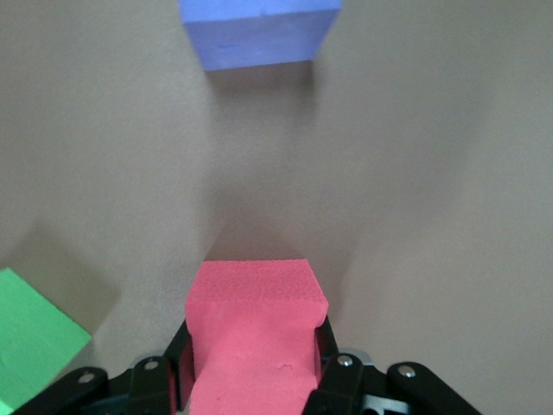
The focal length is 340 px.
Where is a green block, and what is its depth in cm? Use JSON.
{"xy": [30, 346], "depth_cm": 15.2}
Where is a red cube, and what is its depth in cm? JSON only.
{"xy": [252, 333], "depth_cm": 13.7}
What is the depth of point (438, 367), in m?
0.21
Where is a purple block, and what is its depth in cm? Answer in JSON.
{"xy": [259, 30], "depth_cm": 13.7}
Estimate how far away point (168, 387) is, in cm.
9.8
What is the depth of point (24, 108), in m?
0.17
